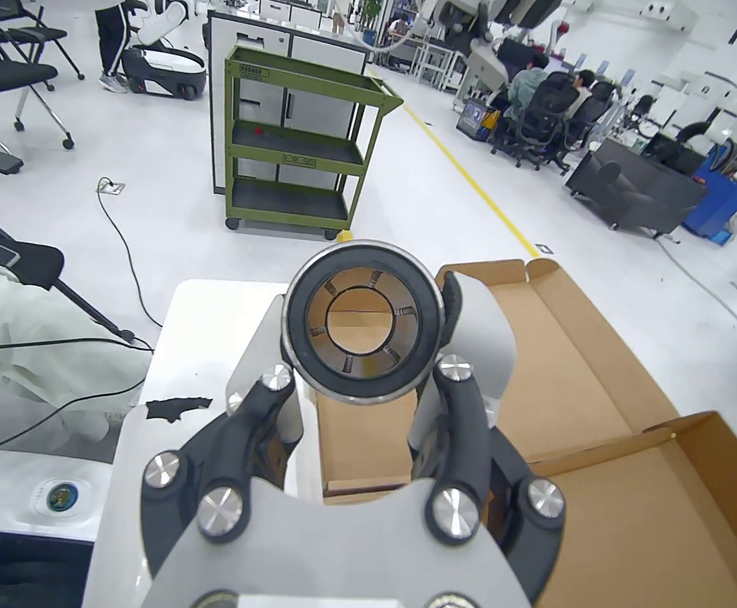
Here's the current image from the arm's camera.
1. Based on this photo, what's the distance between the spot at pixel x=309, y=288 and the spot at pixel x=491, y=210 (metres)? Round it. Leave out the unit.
2.6
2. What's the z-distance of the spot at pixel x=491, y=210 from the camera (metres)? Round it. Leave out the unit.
2.4
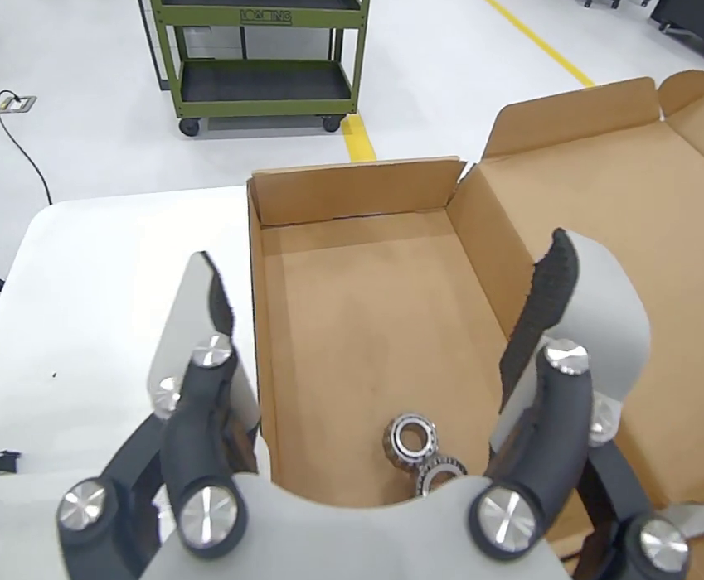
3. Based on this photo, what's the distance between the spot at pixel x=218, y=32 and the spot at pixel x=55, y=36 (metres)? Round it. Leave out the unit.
1.0
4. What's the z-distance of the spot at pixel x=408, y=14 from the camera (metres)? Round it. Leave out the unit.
2.1
